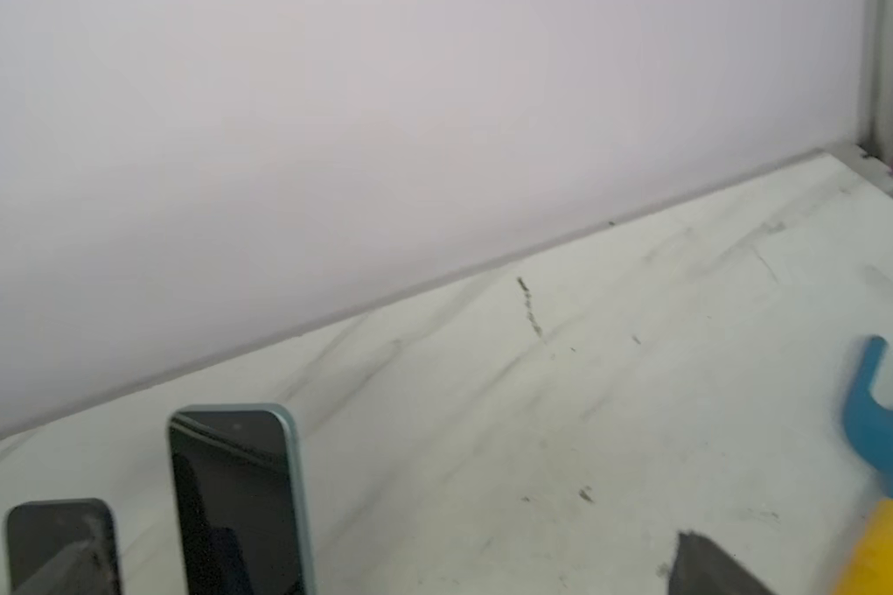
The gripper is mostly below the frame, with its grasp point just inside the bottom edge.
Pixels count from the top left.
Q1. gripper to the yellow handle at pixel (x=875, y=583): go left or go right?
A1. For the yellow handle at pixel (x=875, y=583), it's right.

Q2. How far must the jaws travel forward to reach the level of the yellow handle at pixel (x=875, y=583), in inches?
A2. Still 4.3 inches.

